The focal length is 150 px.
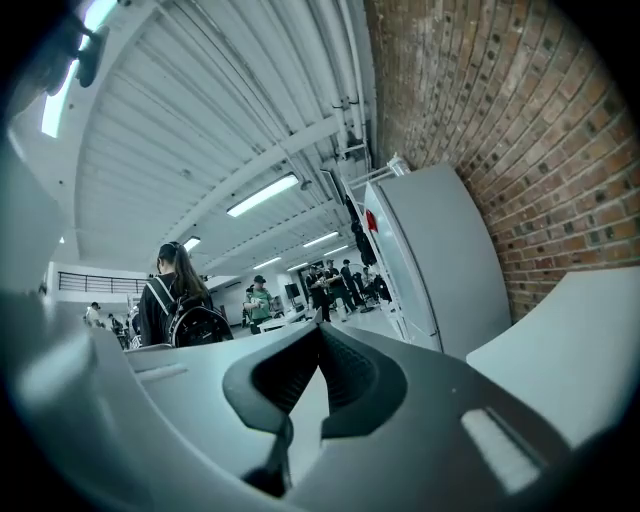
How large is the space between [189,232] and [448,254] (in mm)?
4002

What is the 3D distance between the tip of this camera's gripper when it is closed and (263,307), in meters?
2.870

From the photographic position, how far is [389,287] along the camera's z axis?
45.41 inches

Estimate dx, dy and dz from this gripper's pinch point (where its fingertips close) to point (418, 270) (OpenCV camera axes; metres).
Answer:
(0.472, 0.052, 0.536)

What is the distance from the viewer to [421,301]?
2.010ft

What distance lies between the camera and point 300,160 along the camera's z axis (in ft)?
6.962

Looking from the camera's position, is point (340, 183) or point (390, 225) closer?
point (390, 225)

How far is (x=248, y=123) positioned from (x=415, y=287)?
214.6cm

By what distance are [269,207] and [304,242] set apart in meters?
1.560

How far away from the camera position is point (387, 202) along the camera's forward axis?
2.402 feet

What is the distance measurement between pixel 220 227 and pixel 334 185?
2.569 m

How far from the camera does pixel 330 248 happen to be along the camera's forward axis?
4.494m

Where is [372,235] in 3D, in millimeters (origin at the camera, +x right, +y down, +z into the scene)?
(442, -113, 1254)

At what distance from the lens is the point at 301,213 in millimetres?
3637

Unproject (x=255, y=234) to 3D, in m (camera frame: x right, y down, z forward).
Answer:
(-1.752, -0.377, 3.808)

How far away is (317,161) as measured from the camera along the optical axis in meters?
2.254

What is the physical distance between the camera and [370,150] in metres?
2.009

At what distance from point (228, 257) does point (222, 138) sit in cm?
338.4

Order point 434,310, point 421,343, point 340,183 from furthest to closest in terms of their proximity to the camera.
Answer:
1. point 340,183
2. point 421,343
3. point 434,310

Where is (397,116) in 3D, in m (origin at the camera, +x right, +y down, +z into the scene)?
(0.666, -1.155, 0.974)

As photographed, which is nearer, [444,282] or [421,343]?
[444,282]

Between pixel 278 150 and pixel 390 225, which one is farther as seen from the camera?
pixel 278 150

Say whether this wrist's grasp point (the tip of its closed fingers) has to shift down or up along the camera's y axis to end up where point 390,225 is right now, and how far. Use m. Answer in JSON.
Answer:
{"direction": "up", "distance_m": 0.168}

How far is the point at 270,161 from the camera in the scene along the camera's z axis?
5.693ft

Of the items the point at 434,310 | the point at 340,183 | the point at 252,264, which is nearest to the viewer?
the point at 434,310

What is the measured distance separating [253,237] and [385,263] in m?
3.660

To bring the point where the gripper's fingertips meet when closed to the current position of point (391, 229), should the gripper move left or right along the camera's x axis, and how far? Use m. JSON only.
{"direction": "right", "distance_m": 0.357}
